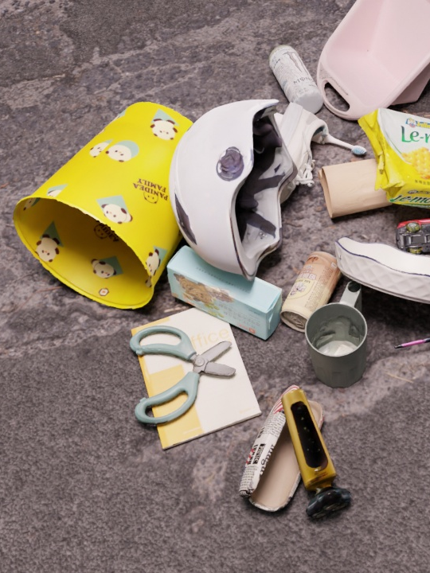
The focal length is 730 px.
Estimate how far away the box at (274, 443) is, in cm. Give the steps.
Edge pixels: (302, 389), (253, 505)
Actual size ≈ 16.6 cm
Size in the image = √((302 − 253)² + (505 − 389)²) = 126 px
Depth = focal length × actual size ÷ size in the image = 730 × 16.6 ÷ 126 = 96.2 cm
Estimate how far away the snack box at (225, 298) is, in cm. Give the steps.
Edge pixels: (167, 265), (280, 319)
Actual size ≈ 18.7 cm
Size in the image = √((280 − 167)² + (319 − 265)²) = 125 px
Depth = focal length × actual size ÷ size in the image = 730 × 18.7 ÷ 125 = 109.2 cm
